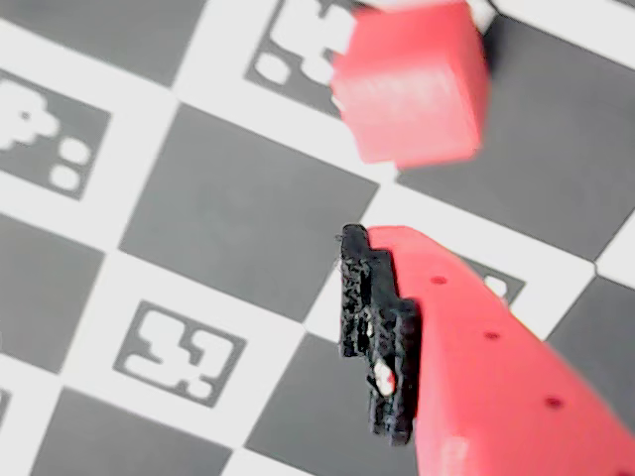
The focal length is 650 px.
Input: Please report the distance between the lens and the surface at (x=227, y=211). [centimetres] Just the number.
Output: 20.4
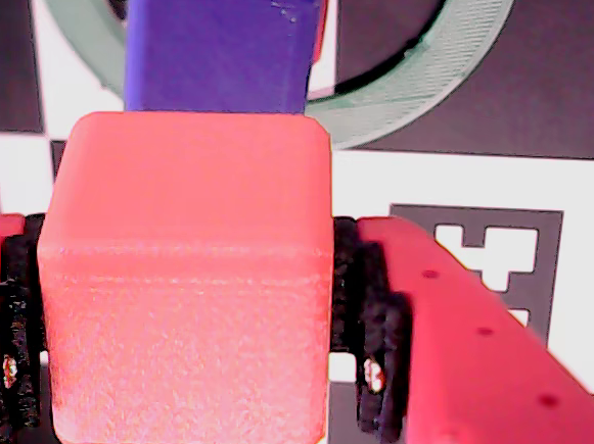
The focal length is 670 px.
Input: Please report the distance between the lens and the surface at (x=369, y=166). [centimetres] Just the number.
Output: 12.7
